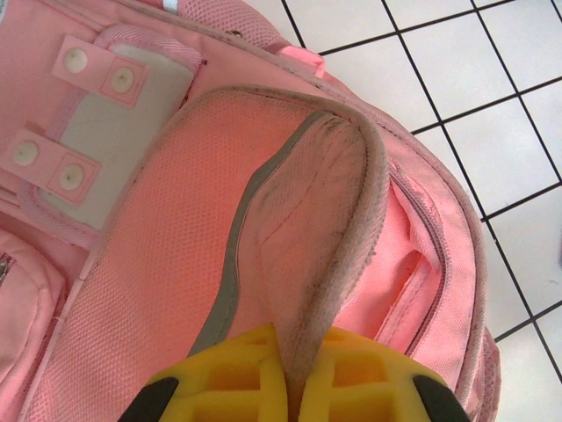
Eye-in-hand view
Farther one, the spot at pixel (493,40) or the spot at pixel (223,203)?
The spot at pixel (493,40)
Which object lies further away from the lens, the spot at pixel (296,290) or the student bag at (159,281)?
The student bag at (159,281)
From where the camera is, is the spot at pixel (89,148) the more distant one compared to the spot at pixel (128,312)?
Yes
